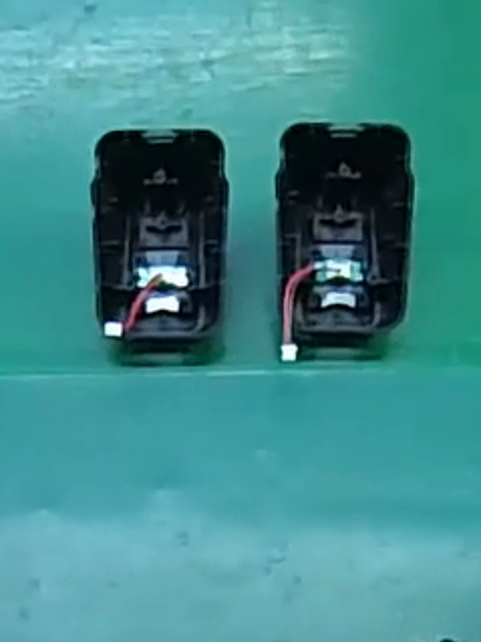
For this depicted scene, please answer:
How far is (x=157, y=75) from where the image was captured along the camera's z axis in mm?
454

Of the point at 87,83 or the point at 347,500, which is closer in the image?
the point at 347,500

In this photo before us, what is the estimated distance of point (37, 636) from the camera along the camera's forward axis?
33.1 cm

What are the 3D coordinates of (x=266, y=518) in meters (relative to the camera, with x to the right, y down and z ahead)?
(0.008, 0.061, 0.348)

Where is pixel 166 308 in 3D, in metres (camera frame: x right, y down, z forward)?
(-0.026, -0.004, 0.391)

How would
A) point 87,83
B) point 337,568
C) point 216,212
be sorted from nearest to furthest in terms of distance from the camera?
point 337,568, point 216,212, point 87,83

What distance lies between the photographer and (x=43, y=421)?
368 millimetres

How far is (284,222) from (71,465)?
107mm

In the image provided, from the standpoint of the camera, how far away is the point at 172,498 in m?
0.352

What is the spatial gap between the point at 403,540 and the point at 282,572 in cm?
3.9

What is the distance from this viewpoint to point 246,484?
353 mm

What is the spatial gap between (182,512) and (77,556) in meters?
0.035

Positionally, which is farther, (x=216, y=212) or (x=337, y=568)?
(x=216, y=212)

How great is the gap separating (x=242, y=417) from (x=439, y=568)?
0.078m

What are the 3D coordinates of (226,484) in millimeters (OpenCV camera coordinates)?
(-4, 51, 353)

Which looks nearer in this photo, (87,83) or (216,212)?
(216,212)

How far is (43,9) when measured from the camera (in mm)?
472

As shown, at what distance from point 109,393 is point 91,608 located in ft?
0.242

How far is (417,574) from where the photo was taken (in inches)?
13.49

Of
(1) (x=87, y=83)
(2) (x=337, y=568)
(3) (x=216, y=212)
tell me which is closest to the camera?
(2) (x=337, y=568)

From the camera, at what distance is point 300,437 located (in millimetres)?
363

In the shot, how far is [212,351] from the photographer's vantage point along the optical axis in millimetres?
393
